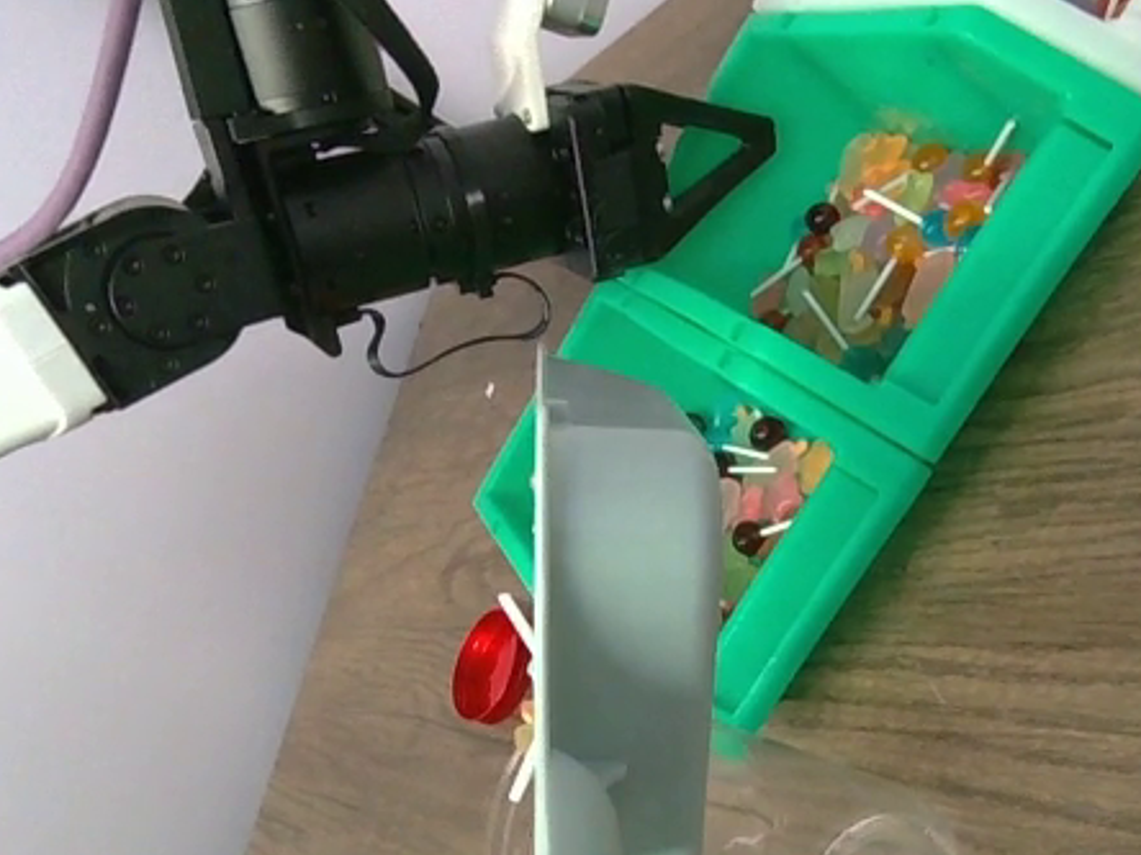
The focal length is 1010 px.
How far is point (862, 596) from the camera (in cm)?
36.2
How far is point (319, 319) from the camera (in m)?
0.384
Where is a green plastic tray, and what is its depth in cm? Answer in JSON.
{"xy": [939, 73], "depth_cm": 33.8}
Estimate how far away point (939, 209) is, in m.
0.378
